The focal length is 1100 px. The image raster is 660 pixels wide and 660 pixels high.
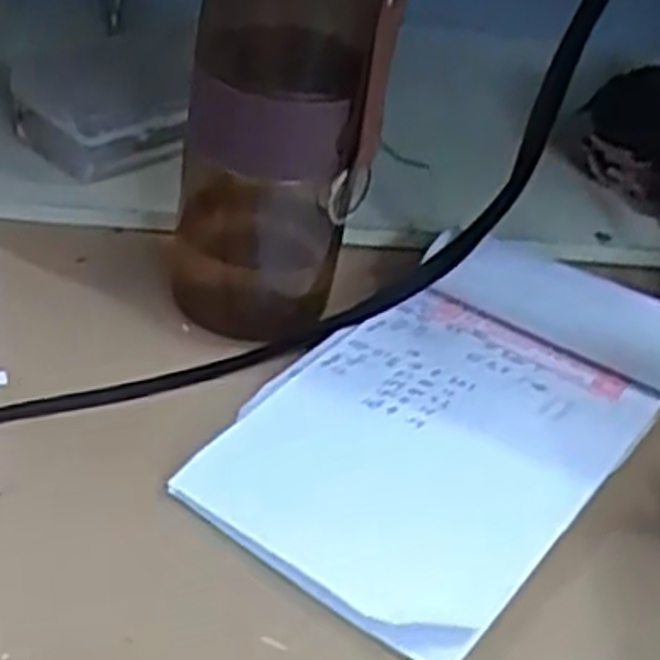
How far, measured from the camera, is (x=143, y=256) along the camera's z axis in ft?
1.784

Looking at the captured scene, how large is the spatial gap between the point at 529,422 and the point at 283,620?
145 mm

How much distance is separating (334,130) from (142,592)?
0.194 m

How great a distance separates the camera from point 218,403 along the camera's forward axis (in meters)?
0.471

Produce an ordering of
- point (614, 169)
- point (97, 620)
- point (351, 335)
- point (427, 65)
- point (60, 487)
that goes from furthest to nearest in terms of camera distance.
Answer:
1. point (427, 65)
2. point (614, 169)
3. point (351, 335)
4. point (60, 487)
5. point (97, 620)

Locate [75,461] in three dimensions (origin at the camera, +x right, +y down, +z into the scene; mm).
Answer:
(-102, 53, 433)

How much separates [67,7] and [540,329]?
48.5 centimetres

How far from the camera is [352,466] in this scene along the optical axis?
1.451 ft

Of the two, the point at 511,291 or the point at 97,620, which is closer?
the point at 97,620

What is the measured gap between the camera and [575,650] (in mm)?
398

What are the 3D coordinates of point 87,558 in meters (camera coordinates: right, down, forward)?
(-0.089, 0.084, 0.393)

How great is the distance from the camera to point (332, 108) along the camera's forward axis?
43.6 centimetres

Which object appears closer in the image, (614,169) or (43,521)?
(43,521)

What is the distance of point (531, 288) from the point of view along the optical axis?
0.527m

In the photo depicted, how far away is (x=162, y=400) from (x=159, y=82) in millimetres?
296

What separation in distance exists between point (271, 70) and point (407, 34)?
0.967 ft

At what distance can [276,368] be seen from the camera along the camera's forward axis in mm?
492

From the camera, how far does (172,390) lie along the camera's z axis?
477mm

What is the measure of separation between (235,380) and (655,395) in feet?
0.594

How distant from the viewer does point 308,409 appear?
46.4 cm

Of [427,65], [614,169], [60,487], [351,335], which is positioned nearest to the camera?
[60,487]

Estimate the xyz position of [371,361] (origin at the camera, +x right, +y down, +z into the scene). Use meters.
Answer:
(0.017, 0.014, 0.488)

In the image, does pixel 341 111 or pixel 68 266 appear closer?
pixel 341 111
